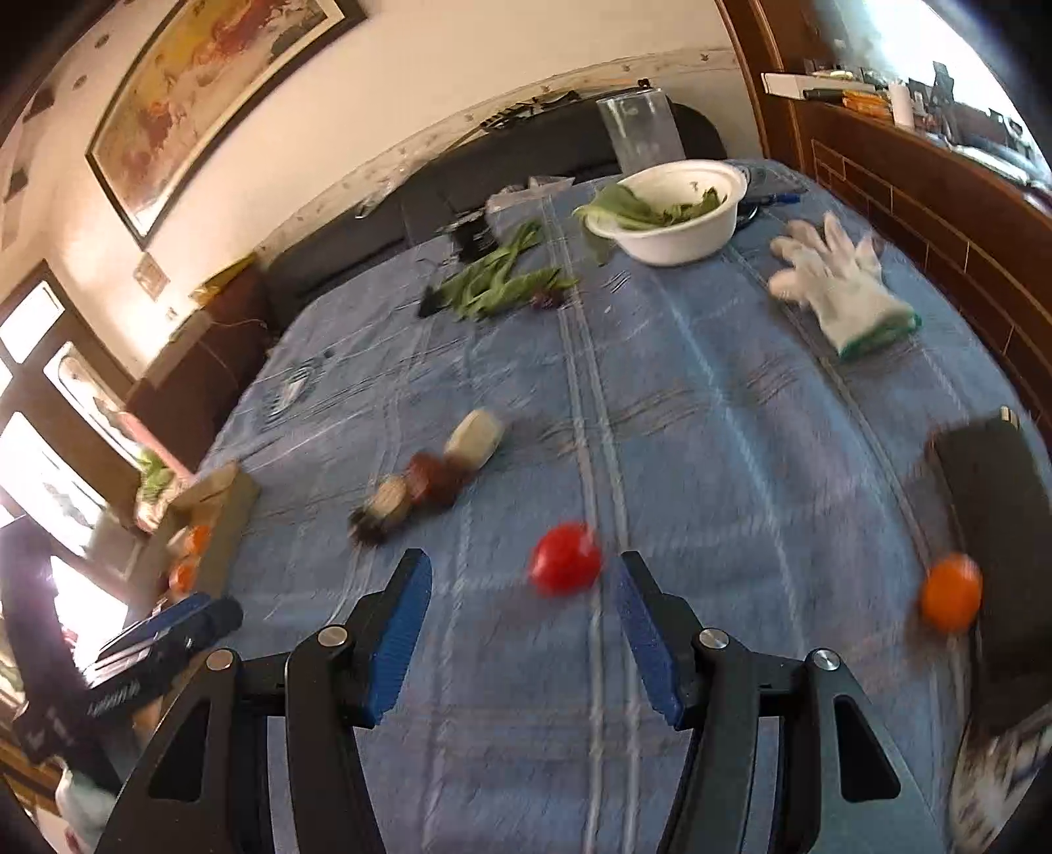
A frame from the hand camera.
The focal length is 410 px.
Planning a pinch grasp on the red tomato: how wide is it?
[a] 10.0 cm [b] 3.0 cm [c] 5.5 cm
b
distance from camera to the red tomato?
[a] 16.3 cm [b] 64.8 cm [c] 32.5 cm
a
How much distance lies between the red tomato at [566, 559] and the white glove at [842, 290], point to point?
[a] 24.2 cm [b] 12.2 cm
a
